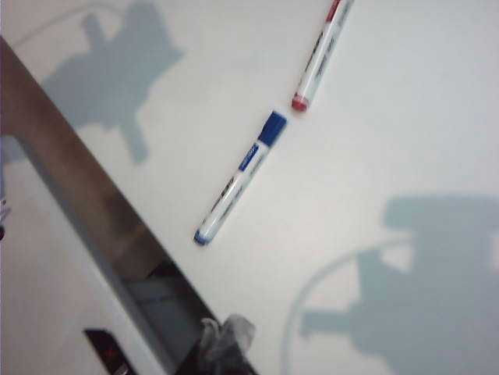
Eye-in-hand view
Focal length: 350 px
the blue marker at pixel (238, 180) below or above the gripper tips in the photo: above
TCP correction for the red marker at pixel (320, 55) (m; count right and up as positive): [+0.064, +0.013]
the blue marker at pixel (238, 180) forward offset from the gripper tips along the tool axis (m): 0.229
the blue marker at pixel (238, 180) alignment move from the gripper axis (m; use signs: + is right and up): [-0.011, -0.090]
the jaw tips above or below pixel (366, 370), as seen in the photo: above
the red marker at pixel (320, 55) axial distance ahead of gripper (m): 0.281
